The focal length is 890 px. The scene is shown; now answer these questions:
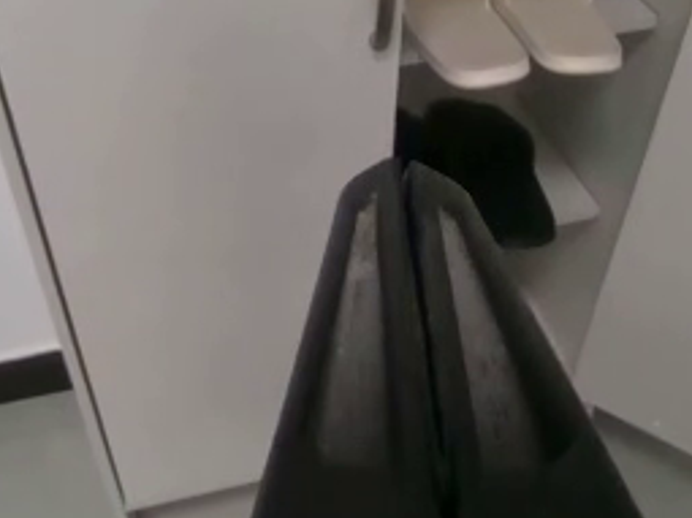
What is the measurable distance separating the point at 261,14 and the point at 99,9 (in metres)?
0.091

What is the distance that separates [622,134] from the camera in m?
0.773

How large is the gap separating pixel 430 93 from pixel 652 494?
1.773 ft

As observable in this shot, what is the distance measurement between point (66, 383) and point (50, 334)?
7.8 centimetres

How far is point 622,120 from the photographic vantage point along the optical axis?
2.522 ft

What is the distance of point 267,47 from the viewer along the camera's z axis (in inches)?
20.64

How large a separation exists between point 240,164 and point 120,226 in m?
0.089

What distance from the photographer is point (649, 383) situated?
87.4 centimetres

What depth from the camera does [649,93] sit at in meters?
0.714

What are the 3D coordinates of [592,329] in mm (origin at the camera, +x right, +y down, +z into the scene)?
(236, 67, 866)

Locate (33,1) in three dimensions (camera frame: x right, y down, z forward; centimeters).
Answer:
(-16.2, -13.4, 45.7)

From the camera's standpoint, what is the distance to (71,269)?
59.8cm

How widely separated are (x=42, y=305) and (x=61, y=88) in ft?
1.815

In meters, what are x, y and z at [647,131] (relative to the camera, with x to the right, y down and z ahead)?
(0.244, -0.104, 0.728)

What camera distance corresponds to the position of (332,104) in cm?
57.1

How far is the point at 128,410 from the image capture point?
2.390ft

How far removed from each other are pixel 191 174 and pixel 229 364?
0.211 meters

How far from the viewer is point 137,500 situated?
2.727 feet
